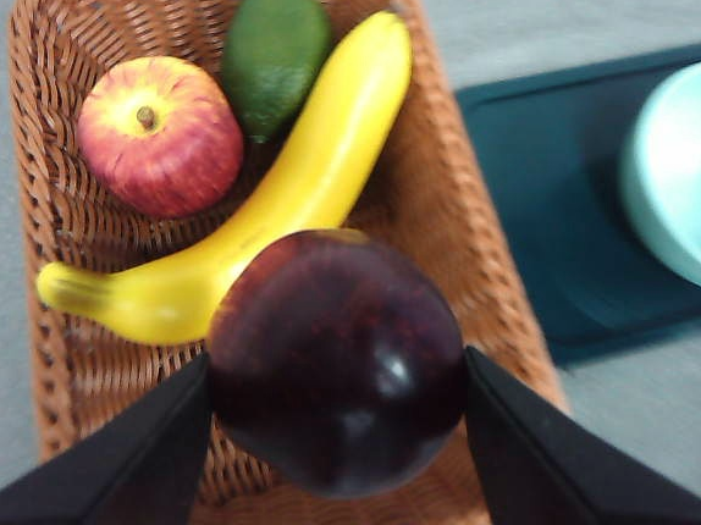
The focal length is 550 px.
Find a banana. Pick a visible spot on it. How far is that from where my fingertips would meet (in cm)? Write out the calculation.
Where the fingertips would meet: at (344, 365), depth ~ 12.3 cm
Banana: at (264, 208), depth ~ 25.3 cm
Forward = object depth - fingertip depth = 25.3 - 12.3 = 13.0 cm
Right of the fingertips ~ -3.6 cm
Down from the fingertips ~ -4.1 cm
Total distance = sqrt(forward**2 + right**2 + down**2) = sqrt(13.0**2 + (-3.6)**2 + (-4.1)**2) = 14.1 cm
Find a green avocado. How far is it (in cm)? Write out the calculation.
Position in the image: (274, 55)
Edge pixels: (224, 42), (312, 86)
Span in the image = sqrt((312 - 224)**2 + (86 - 42)**2) = 98 px
Real span ~ 4.6 cm
Depth = focal length * real span / span in the image = 550 * 4.6 / 98 = 25.8 cm
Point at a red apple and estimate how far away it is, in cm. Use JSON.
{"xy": [160, 134], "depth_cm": 23.5}
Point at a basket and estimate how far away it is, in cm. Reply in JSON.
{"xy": [429, 202], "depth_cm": 26.7}
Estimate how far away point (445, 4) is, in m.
0.351
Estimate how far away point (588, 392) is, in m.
0.280
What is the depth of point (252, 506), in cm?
23.6
